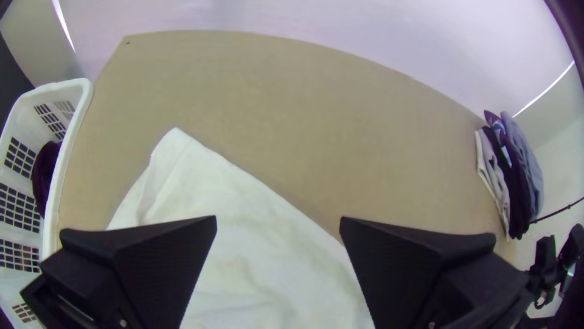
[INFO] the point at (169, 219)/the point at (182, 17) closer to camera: The point at (169, 219).
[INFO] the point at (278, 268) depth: 8.1 inches.
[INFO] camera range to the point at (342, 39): 17.2 inches.
